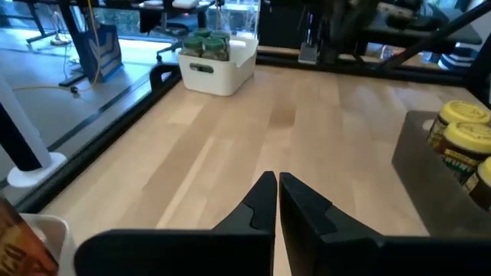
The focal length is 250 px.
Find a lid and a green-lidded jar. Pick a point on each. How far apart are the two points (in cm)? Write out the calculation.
Lid: pixel (469, 134), depth ≈ 26.4 cm
Green-lidded jar: pixel (213, 53), depth ≈ 51.0 cm
Gap in the image plane ≈ 35.4 cm
Depth gap = 51.0 - 26.4 = 24.6 cm
Total distance = √(gap in the image plane² + depth gap²) = √(35.4² + 24.6²) = 43.1 cm
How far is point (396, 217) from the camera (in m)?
0.32
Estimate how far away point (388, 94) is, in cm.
59.2
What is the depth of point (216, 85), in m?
0.55
